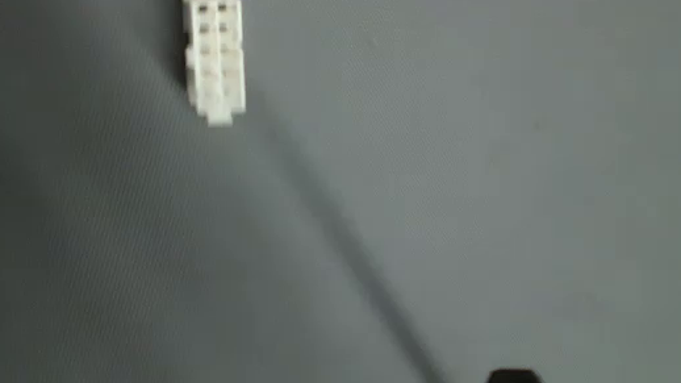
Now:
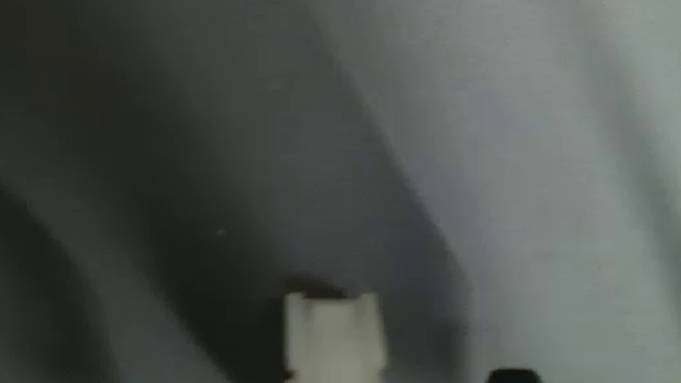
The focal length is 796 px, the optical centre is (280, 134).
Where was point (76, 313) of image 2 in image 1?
[48, 6]
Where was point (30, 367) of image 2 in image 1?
[19, 47]
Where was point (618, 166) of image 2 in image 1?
out of view
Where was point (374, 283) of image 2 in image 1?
out of view
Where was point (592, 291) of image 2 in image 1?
out of view
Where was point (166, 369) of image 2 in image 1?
[106, 47]
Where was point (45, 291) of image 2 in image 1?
out of view
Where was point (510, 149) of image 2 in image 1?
out of view
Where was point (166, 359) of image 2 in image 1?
[106, 40]
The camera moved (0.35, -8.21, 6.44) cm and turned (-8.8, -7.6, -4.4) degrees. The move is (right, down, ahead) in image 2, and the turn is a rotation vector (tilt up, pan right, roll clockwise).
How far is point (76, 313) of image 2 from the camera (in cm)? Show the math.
In image 1: (48, 6)
Lens distortion: small
Without the rotation = (48, 6) rotated by (8.8, 7.6, 4.4) degrees = (168, -132)
Shift in y = -132 - 313 = -445 px
Pixels from centre = -132 - 134 = -266 px
Depth = (focal length * move down - pixels from centre * move ahead) / shift = (796 * (-8.21) - (-266) * 6.44) / (-445) = (-6535.16 - (-1713.04)) / (-445) = -4822.12 / (-445) = 10.8 cm
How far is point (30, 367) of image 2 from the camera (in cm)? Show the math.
In image 1: (19, 47)
Lens distortion: small
Without the rotation = (19, 47) rotated by (8.8, 7.6, 4.4) degrees = (138, -91)
Shift in y = -91 - 367 = -458 px
Pixels from centre = -91 - 134 = -225 px
Depth = (focal length * move down - pixels from centre * move ahead) / shift = (796 * (-8.21) - (-225) * 6.44) / (-458) = (-6535.16 - (-1449)) / (-458) = -5086.16 / (-458) = 11.1 cm
